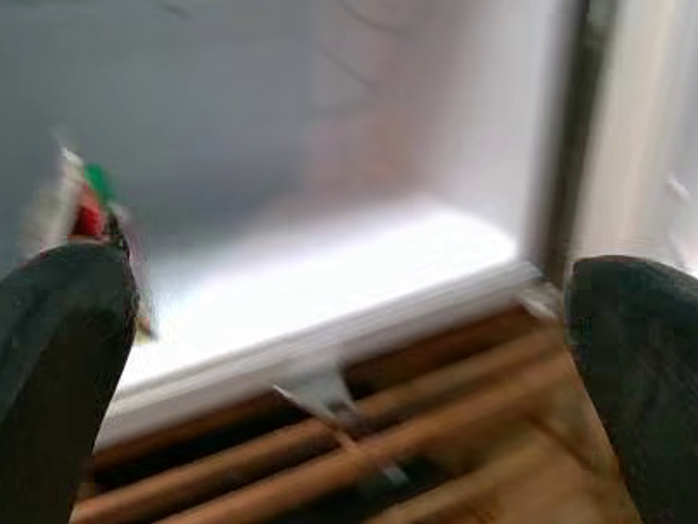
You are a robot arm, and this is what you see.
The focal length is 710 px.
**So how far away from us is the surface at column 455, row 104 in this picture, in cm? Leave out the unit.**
51.7

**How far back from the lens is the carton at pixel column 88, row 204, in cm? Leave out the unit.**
36.4

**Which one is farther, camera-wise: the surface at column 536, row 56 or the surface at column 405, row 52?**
surface at column 405, row 52

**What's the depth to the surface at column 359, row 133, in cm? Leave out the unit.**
60.9

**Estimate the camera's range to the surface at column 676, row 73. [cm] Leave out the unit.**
34.3

